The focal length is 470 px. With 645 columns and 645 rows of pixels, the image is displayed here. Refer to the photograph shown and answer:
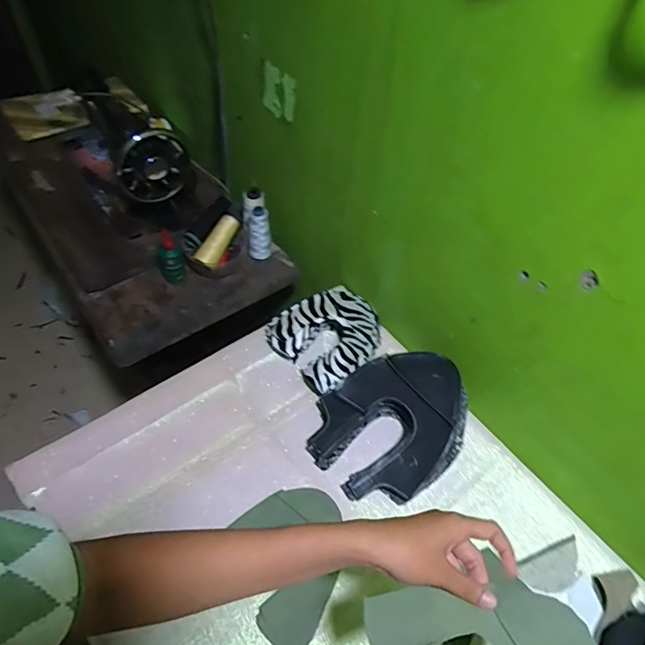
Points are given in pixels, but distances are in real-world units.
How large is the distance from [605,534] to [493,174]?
0.524 metres

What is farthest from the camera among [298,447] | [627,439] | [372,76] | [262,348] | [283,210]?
[283,210]

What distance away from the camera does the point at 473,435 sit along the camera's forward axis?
2.423 feet

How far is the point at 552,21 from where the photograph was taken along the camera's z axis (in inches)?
16.47

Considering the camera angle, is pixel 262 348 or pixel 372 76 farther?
pixel 262 348

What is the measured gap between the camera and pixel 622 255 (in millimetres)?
458

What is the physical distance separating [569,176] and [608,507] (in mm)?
458

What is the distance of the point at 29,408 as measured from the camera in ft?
5.308

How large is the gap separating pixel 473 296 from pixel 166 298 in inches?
22.69

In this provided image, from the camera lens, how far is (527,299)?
1.898ft

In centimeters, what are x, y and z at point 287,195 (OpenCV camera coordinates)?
(-7.2, -26.3, 96.6)

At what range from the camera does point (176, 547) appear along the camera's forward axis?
1.185ft

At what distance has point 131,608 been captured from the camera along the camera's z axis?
1.169 feet

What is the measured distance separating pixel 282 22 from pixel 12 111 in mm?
878

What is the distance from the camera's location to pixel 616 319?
1.615ft

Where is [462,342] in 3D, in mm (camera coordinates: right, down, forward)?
(218, 31, 720)

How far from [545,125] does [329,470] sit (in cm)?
52.9

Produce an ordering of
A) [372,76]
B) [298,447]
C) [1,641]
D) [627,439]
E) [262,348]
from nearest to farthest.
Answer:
[1,641]
[627,439]
[372,76]
[298,447]
[262,348]

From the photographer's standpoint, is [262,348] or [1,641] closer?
[1,641]

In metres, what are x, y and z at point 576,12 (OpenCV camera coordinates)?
(0.218, -0.267, 0.400)

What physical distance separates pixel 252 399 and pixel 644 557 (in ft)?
1.944

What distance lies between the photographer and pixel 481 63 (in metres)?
0.495
